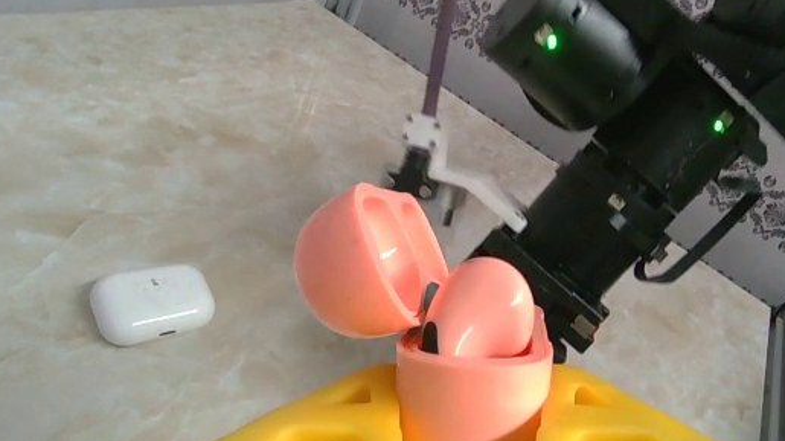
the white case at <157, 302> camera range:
12.7 in
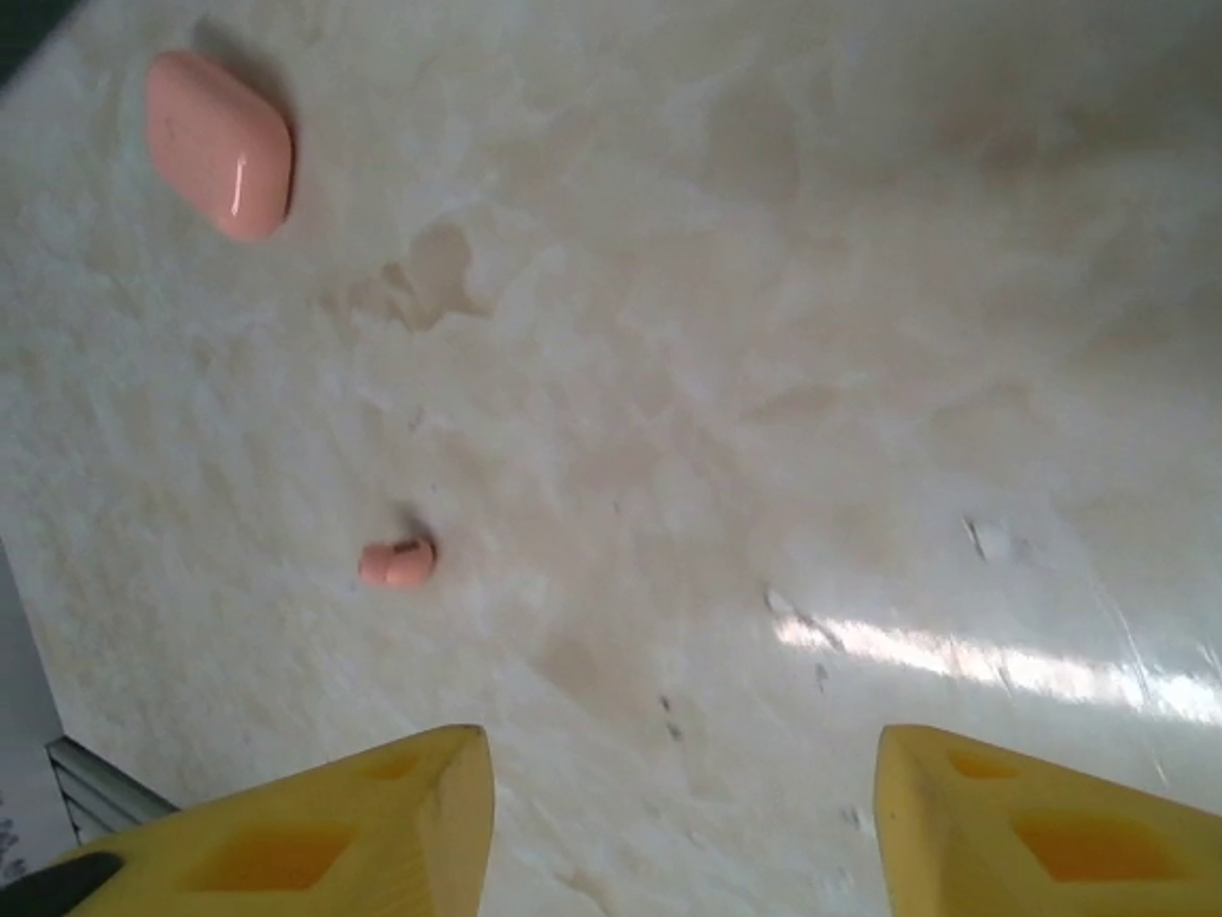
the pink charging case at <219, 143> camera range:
9.5 in
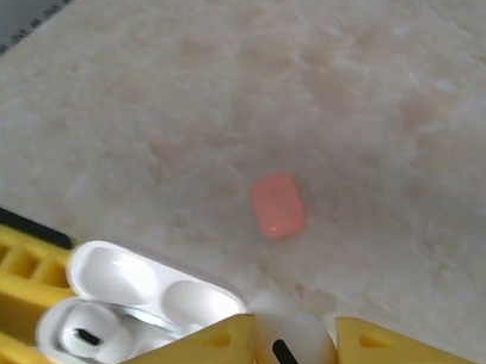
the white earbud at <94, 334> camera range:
5.4 in
